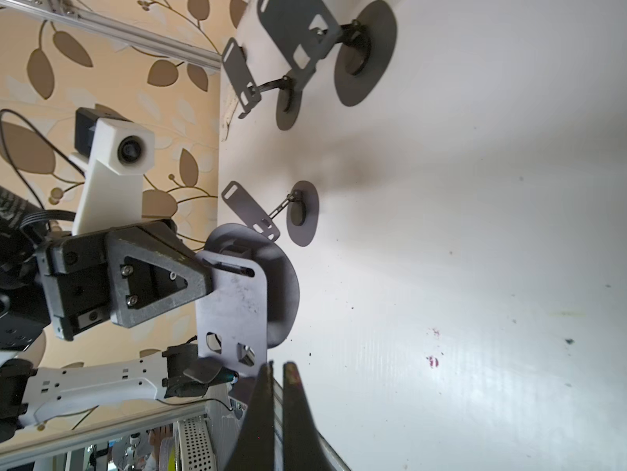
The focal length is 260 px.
1. Am I, at my fingertips, closer than 20 centimeters to the phone stand at (234, 310)? Answer yes or no.
Yes
